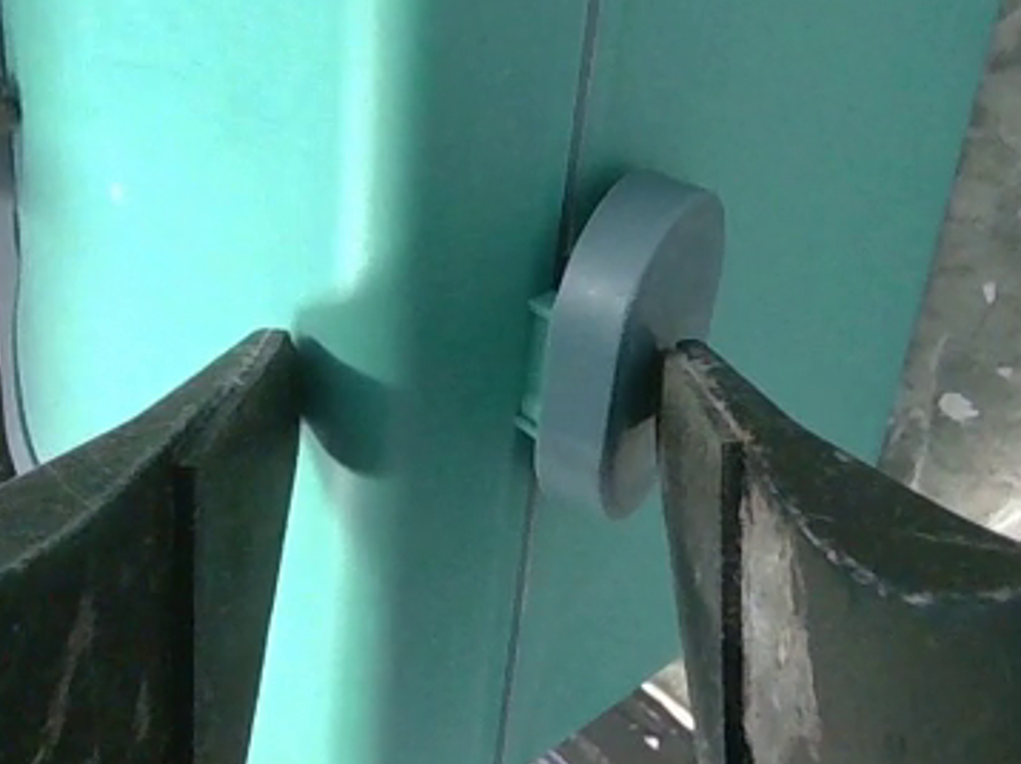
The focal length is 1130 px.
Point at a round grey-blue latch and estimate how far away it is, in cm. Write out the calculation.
Position in the image: (640, 283)
Endpoints: (566, 500), (675, 181)
Apparent size = sqrt((675 - 566)^2 + (500 - 181)^2) = 337 px
Actual size ≈ 4.4 cm
Distance = focal length * actual size / apparent size = 1130 * 4.4 / 337 = 14.8 cm
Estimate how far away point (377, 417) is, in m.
0.14
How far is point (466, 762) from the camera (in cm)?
17.8
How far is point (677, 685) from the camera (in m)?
0.34
